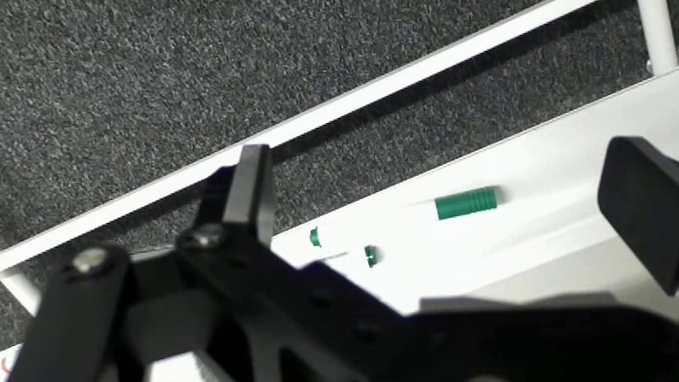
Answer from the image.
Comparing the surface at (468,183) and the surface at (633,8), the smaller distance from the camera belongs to the surface at (468,183).
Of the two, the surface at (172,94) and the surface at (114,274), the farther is the surface at (172,94).
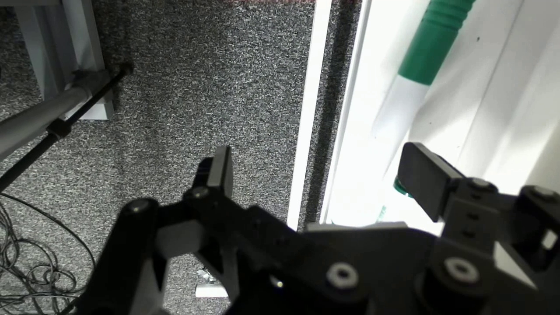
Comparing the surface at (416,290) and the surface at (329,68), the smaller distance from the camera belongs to the surface at (416,290).
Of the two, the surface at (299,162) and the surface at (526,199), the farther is the surface at (299,162).
